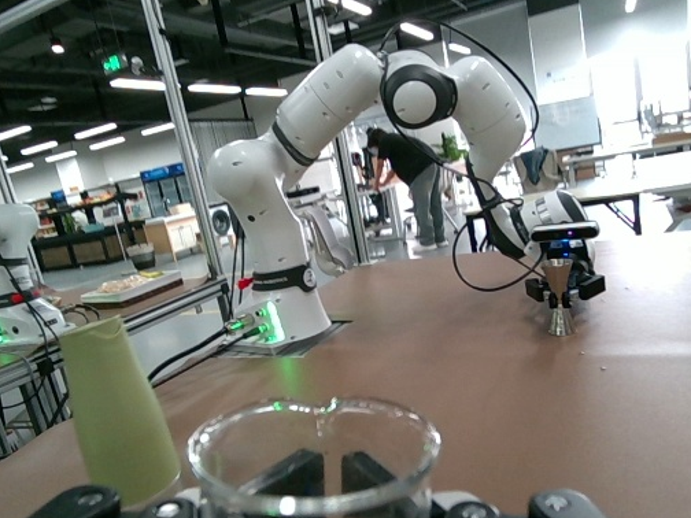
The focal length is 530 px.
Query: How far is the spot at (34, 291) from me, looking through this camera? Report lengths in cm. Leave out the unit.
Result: 158.6
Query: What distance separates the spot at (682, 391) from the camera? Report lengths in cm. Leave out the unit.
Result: 58.4
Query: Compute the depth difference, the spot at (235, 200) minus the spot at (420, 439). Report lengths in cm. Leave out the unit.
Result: 82.5
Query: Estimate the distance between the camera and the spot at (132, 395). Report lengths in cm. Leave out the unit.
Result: 44.6
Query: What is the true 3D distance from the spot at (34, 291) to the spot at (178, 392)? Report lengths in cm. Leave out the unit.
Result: 92.8
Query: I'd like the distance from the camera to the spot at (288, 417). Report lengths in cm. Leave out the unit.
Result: 14.5
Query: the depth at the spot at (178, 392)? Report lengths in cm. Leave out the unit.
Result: 91.1
